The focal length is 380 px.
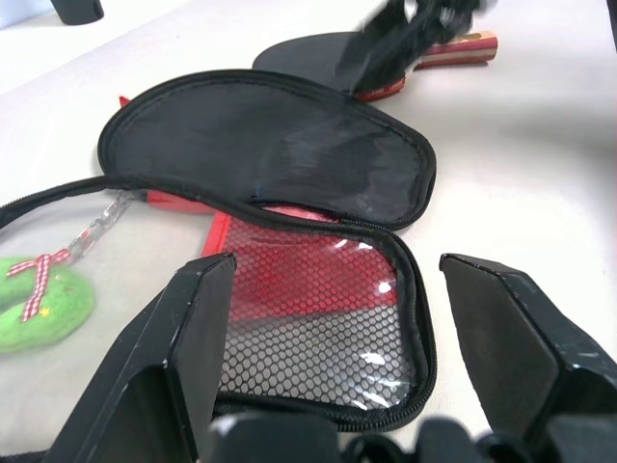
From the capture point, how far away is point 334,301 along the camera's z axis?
6.91 inches

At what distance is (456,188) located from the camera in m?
0.258

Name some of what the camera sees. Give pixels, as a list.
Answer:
- table tennis paddle (308,53)

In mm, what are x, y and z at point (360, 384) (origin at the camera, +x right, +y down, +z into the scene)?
(20, 58, 144)

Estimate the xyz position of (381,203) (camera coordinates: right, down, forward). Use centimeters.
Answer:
(4.5, -1.8, 23.5)

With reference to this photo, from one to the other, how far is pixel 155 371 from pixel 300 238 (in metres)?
0.148

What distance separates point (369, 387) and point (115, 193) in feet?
0.629

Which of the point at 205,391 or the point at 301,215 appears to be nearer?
the point at 205,391

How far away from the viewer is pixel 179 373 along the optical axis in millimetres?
61

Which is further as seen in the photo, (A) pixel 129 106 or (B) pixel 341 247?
(A) pixel 129 106

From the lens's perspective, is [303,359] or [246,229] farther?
[246,229]

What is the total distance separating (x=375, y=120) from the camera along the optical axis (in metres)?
0.294

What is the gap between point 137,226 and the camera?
0.727ft

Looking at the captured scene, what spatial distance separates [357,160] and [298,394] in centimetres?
17.1

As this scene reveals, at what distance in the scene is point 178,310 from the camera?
6.8cm

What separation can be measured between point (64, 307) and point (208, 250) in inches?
2.76

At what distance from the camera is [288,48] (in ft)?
1.273

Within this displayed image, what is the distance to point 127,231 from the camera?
218mm
